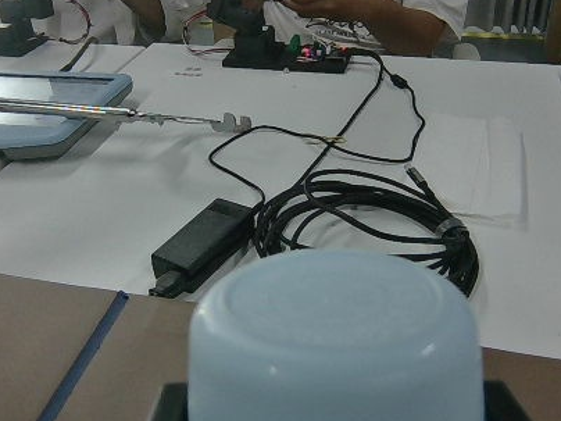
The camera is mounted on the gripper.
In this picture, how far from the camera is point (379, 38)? About 1.302 m
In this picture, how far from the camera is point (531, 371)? About 0.399 m
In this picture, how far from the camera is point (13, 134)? About 0.779 m
